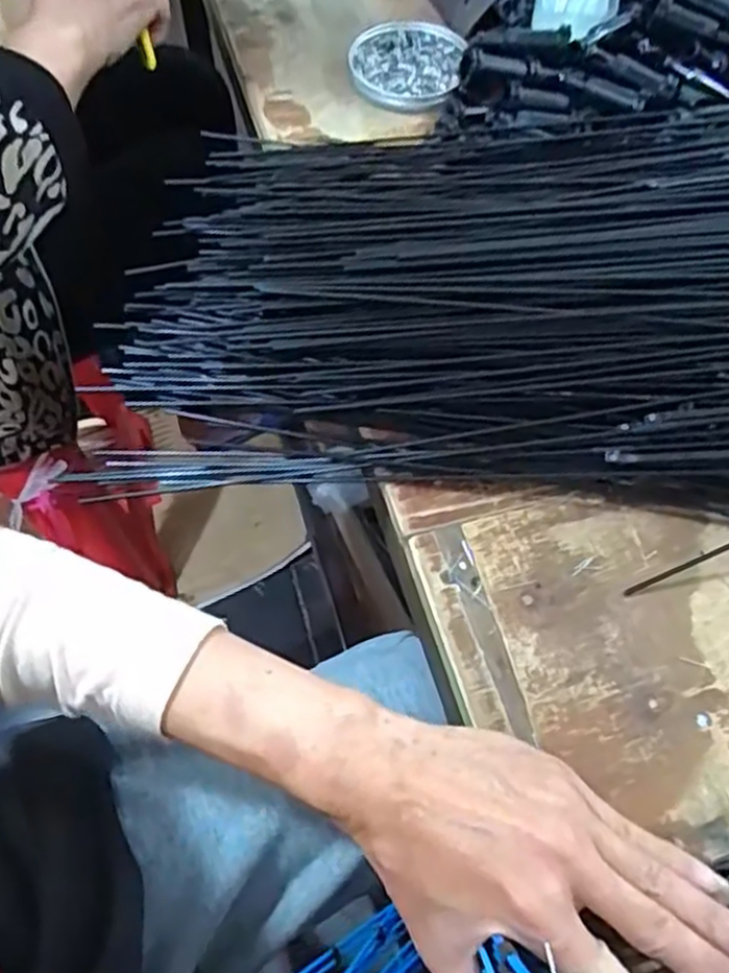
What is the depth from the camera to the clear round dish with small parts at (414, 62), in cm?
56.8
